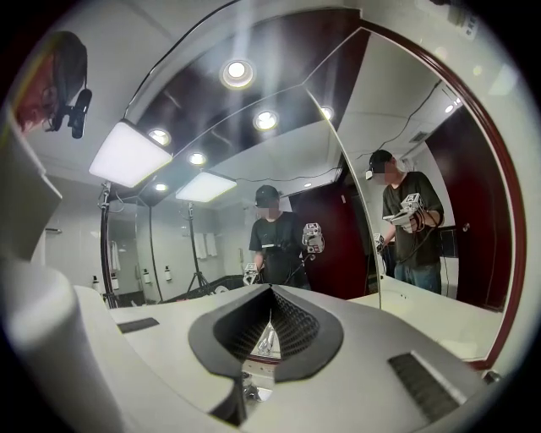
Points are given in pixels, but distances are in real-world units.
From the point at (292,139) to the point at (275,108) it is 0.52 m.
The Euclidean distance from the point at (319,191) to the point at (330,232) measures 0.55 m.
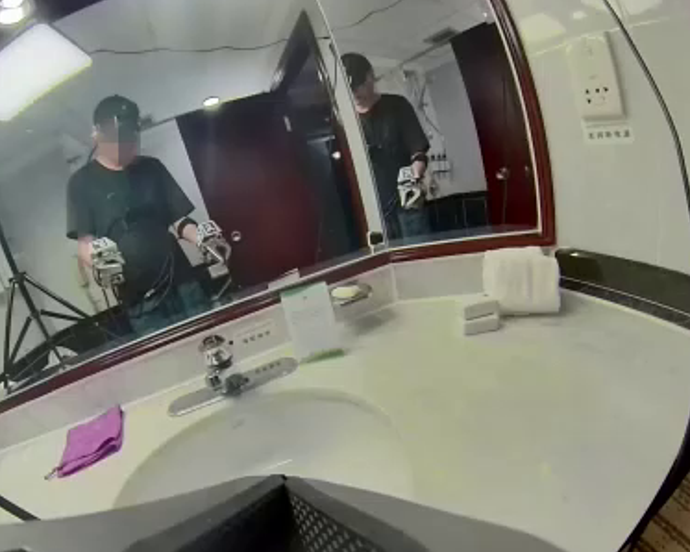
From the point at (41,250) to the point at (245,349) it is 1.98 m.
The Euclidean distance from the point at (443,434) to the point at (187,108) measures 2.44 m.
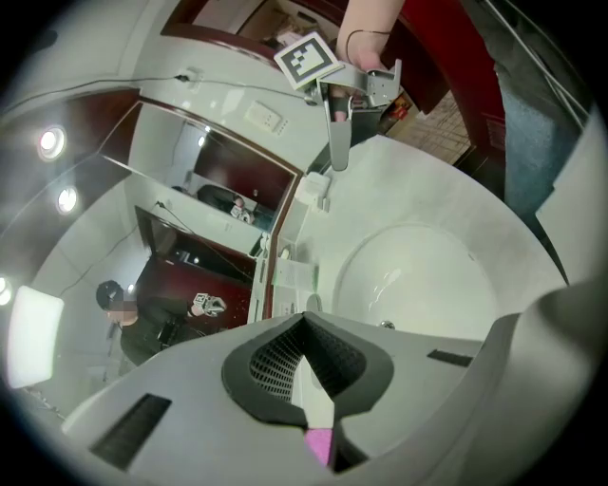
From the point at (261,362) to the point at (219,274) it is 1.88 m.
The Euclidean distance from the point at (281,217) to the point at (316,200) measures 0.20 m.
